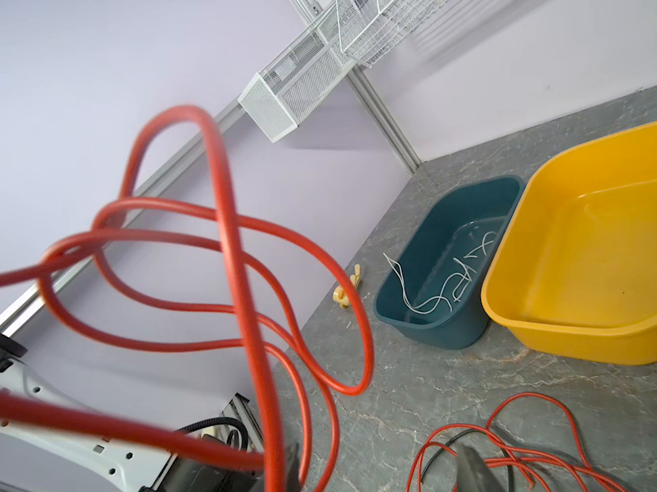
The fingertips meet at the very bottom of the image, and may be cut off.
> the teal tub at (x=425, y=327) less than 16 centimetres from the end effector fingertips
Yes or no?
No
